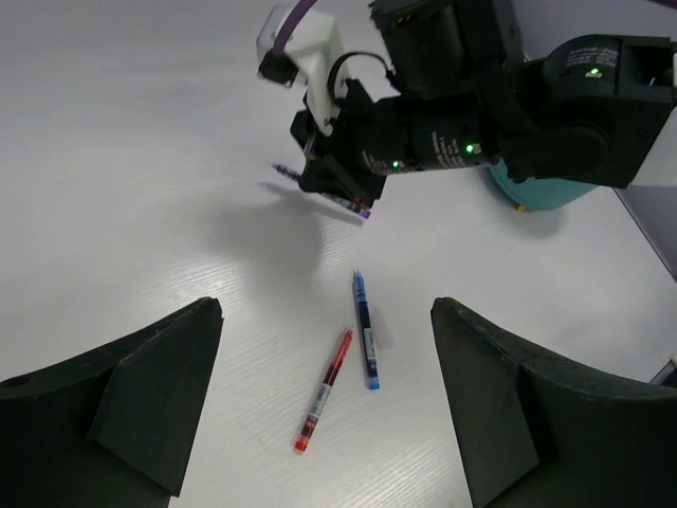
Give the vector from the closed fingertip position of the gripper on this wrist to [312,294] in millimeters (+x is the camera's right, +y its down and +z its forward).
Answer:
(-22, 17, 253)

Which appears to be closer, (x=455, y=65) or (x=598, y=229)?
(x=455, y=65)

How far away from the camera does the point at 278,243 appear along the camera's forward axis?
1.342 feet

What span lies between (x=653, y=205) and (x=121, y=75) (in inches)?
31.79

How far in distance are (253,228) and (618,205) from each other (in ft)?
1.97

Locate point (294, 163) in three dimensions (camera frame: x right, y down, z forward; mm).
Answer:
(-51, -105, 452)

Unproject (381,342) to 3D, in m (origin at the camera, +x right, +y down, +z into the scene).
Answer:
(0.039, 0.082, 0.412)

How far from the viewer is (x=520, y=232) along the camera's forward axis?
552mm

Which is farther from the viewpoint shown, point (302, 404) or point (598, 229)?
point (598, 229)

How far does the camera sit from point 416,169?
0.989 ft

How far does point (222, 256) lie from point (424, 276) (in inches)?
8.63

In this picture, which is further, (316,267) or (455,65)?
(316,267)

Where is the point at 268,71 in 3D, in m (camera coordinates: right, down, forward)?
(-0.048, -0.124, 0.271)

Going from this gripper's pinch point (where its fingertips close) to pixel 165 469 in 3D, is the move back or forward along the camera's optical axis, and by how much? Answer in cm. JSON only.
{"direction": "back", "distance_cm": 4.6}

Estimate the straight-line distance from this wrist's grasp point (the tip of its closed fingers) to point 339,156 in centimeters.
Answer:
18.2

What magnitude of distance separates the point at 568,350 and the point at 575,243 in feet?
0.55

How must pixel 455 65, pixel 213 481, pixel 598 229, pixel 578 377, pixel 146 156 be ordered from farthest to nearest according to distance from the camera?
pixel 598 229 → pixel 146 156 → pixel 213 481 → pixel 455 65 → pixel 578 377

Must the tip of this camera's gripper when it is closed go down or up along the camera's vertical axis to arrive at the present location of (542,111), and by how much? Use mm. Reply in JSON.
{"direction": "up", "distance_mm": 98}

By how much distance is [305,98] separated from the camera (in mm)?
297

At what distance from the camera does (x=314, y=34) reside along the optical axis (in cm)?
26.4

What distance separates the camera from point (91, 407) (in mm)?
74

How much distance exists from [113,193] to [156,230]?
49 mm

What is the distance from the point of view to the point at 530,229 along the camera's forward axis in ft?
1.84

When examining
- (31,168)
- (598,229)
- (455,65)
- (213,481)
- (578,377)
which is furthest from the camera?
(598,229)

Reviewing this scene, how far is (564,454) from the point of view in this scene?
6.2cm

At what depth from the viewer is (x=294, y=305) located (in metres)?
0.39

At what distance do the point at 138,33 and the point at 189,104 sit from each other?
99 millimetres
